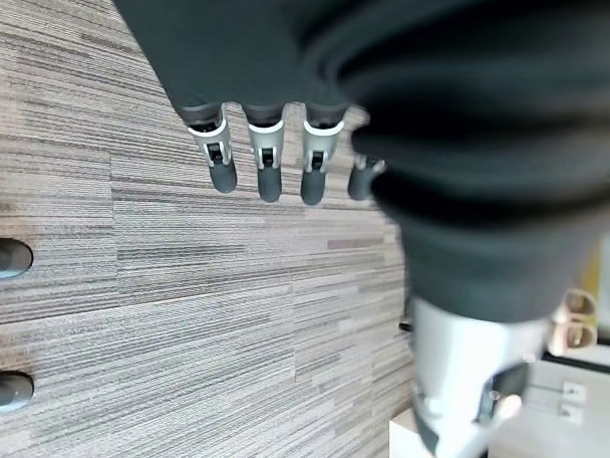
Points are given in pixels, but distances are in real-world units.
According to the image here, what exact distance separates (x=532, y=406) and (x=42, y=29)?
2290 mm

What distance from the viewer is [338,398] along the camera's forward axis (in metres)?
0.994

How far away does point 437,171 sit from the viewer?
56mm

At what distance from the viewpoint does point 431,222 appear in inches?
2.53

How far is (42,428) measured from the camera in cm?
49.5

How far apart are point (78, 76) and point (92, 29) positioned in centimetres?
8.6

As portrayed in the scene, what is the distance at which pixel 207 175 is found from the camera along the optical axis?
2.264ft

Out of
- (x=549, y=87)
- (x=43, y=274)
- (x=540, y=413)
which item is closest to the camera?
(x=549, y=87)

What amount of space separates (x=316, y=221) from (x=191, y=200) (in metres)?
0.374

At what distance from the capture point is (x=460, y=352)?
88mm

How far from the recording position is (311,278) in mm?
908

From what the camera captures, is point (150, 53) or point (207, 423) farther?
point (207, 423)

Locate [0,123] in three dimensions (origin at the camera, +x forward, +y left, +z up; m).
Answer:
(0.470, 0.445, 0.154)

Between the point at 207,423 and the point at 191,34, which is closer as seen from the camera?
the point at 191,34

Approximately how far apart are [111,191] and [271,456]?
76.5 cm

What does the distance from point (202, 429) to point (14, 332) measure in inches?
16.42

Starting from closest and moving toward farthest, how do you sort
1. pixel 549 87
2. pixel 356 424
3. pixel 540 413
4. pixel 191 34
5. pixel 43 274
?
1. pixel 549 87
2. pixel 191 34
3. pixel 43 274
4. pixel 356 424
5. pixel 540 413

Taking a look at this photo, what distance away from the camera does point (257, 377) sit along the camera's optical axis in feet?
2.566

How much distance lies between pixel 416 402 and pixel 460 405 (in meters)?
0.019

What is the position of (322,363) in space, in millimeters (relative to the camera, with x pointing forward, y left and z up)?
(940, -54, -416)

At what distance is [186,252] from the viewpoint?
66.1 cm

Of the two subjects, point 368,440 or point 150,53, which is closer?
point 150,53

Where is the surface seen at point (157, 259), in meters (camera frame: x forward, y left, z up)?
(0.621, 0.292, -0.062)
